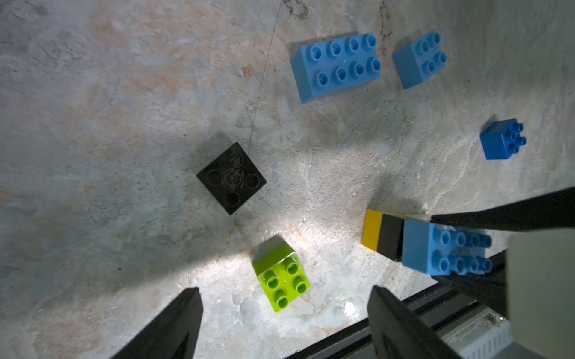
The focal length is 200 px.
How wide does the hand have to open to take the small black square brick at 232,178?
approx. 3.1 cm
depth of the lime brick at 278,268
approx. 14.3 cm
